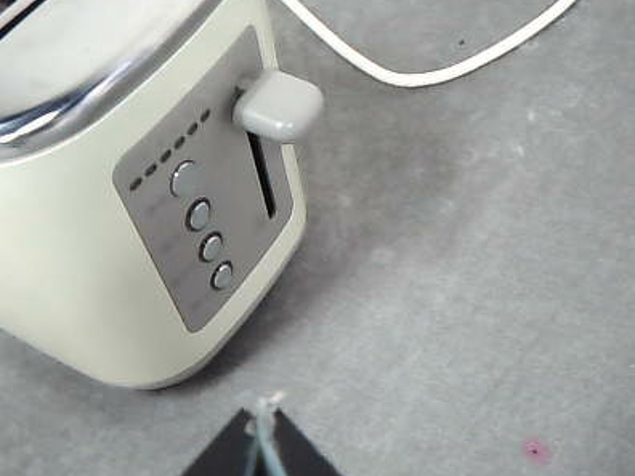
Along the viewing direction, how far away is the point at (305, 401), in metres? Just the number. 0.342
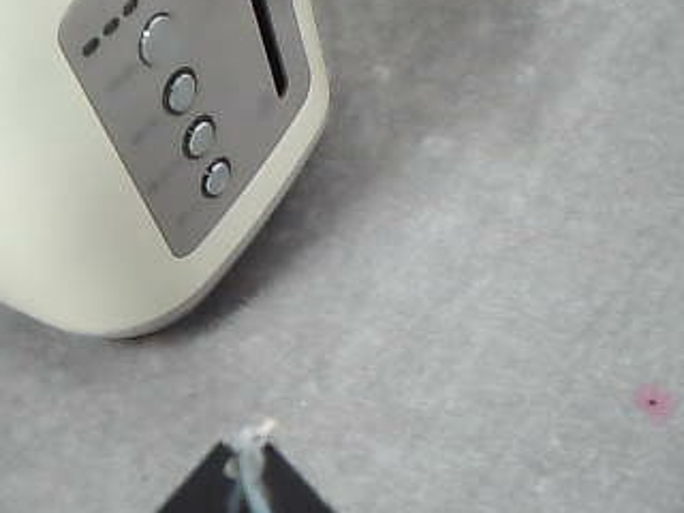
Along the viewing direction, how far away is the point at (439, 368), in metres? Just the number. 0.331
